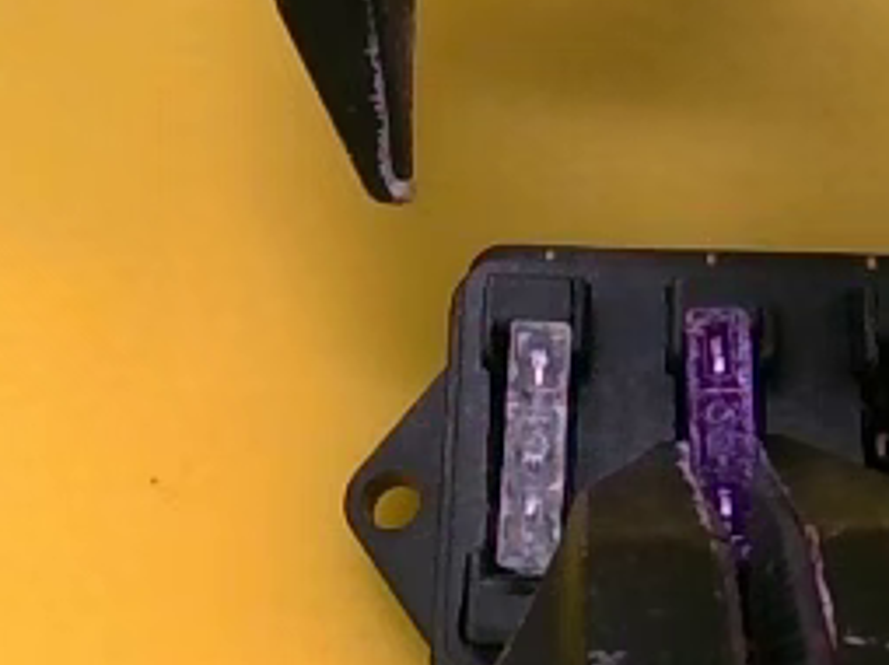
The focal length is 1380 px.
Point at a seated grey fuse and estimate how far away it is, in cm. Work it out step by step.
Location: (533, 432)
Edge pixels: (525, 576), (544, 321)
Span in pixels = √((544 − 525)² + (576 − 321)²) = 256 px
True span ≈ 2.0 cm
Depth = focal length × true span ÷ span in pixels = 1380 × 2.0 ÷ 256 = 10.8 cm
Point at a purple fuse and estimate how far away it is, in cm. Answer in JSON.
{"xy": [715, 383], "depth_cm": 10.6}
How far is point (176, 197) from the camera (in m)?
0.140
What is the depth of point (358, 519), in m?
0.123
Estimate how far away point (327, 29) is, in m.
0.113
